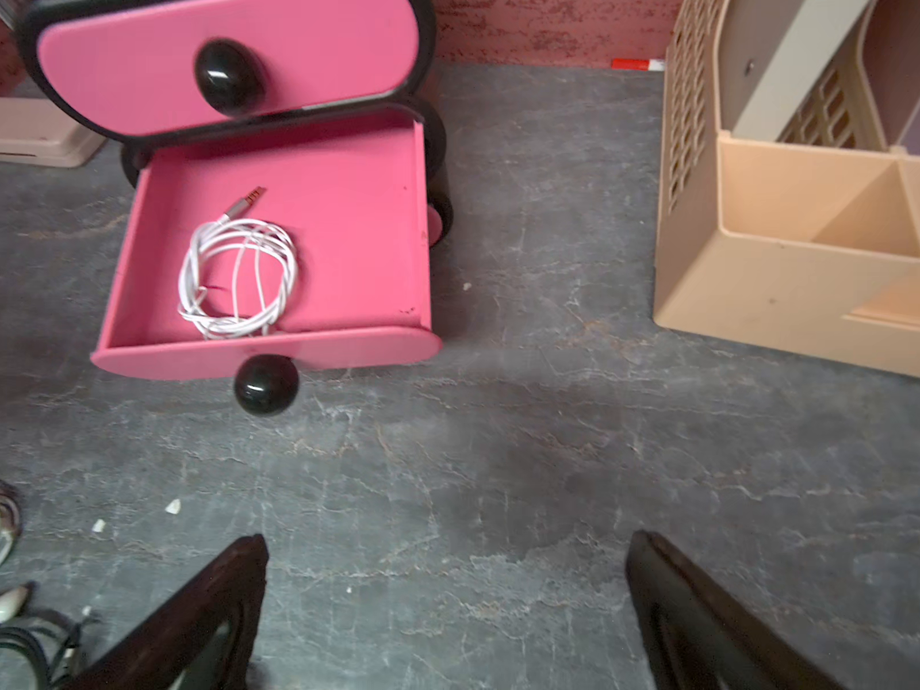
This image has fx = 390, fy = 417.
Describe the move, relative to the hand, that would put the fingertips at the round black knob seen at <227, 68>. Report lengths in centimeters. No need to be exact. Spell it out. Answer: ten centimetres to the left; eleven centimetres up; fourteen centimetres forward
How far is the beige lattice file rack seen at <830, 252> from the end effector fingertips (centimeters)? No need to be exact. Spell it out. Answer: twenty-two centimetres
